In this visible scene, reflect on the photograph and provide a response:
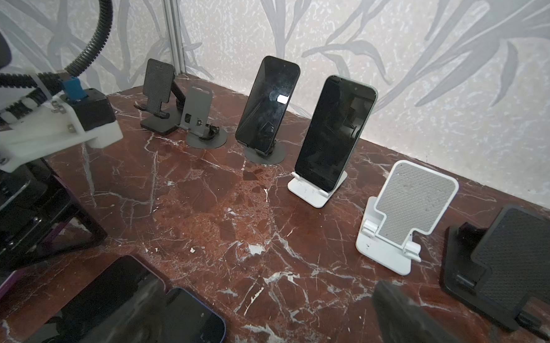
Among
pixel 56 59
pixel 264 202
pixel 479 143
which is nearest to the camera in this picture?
pixel 264 202

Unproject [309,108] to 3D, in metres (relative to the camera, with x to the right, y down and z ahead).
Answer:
(0.094, -0.163, 0.584)

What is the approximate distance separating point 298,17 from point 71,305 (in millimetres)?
601

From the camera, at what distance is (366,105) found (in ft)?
0.882

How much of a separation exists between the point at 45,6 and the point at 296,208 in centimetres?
66.5

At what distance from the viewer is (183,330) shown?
0.623 feet

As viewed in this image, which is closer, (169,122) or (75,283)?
(75,283)

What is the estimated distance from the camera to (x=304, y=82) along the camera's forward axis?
0.556 meters

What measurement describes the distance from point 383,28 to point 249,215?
433mm

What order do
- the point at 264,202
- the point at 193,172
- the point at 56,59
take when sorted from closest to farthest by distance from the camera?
1. the point at 264,202
2. the point at 193,172
3. the point at 56,59

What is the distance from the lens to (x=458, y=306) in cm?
25.0

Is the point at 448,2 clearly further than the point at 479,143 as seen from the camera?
No

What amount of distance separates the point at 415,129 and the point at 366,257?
339mm

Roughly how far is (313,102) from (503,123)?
0.372m

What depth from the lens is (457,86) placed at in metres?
0.414

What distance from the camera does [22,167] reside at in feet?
0.518

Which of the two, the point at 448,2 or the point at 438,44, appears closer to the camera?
the point at 448,2

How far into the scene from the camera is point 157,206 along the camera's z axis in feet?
0.972

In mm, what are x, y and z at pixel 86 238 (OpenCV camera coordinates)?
(-213, 70, 229)

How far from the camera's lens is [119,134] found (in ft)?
0.719

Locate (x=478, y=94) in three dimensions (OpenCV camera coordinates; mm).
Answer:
(379, -135, 404)

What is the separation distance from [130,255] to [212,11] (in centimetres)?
62.6

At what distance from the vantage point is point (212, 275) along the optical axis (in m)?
0.238
